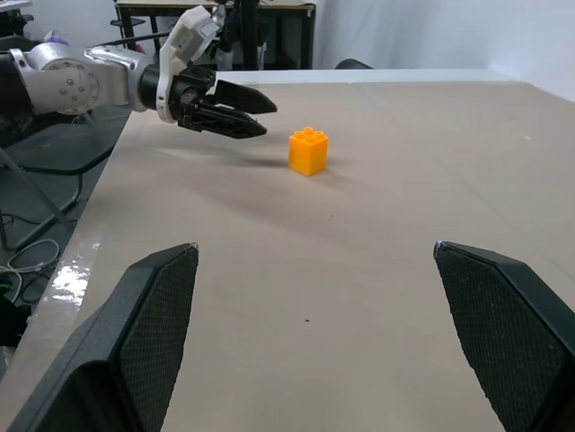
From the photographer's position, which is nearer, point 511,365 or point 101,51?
point 511,365

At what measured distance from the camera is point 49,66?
33.0cm

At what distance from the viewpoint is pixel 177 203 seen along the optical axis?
1.101 feet

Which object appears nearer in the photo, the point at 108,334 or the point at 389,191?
the point at 108,334

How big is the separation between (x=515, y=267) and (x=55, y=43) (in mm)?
422

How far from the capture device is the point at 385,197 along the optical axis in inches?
14.03

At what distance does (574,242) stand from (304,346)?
0.26 m

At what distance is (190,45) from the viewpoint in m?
0.35

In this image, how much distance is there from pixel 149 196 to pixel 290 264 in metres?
0.16

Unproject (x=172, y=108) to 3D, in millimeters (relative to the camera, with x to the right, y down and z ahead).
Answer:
(-115, -111, 368)

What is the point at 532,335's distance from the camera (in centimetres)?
6.4

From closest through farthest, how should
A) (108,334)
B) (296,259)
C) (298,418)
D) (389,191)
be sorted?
(108,334), (298,418), (296,259), (389,191)

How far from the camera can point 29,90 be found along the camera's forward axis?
1.075 ft

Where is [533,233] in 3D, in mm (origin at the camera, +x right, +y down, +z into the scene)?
(222, 16, 311)

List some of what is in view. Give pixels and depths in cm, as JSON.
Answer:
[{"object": "yellow-orange cube", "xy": [307, 151], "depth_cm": 36.3}]

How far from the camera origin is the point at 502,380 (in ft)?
0.24

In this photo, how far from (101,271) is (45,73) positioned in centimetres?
20.5

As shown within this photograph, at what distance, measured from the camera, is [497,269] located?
7.5cm
